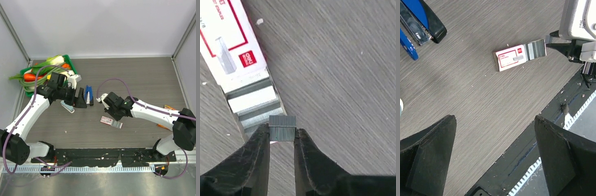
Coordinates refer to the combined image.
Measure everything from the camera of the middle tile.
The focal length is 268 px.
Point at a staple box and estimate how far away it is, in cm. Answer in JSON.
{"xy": [219, 31], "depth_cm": 17.3}
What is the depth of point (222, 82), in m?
0.190
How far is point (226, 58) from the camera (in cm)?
18.1
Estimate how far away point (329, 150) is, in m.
0.246
